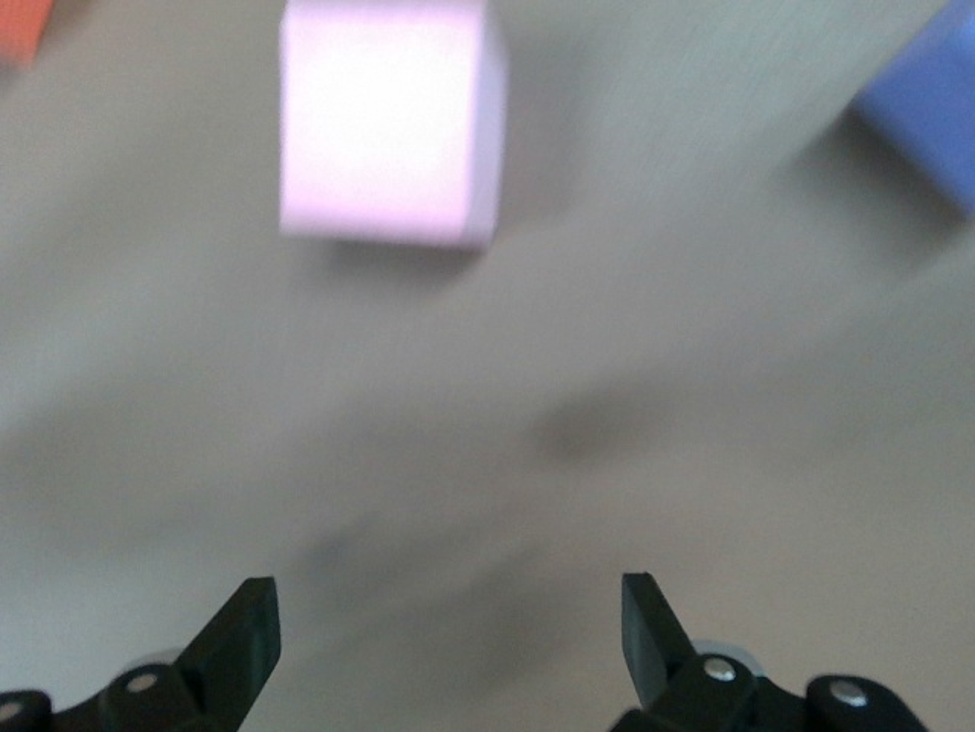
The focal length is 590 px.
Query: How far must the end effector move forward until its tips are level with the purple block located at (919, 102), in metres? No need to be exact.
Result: About 0.02 metres
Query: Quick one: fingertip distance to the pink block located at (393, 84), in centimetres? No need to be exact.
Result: About 14 centimetres
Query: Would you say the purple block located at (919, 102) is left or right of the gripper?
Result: Right
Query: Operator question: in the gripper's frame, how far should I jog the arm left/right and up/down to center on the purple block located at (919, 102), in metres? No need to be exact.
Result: 0.14 metres to the right and 0.14 metres up
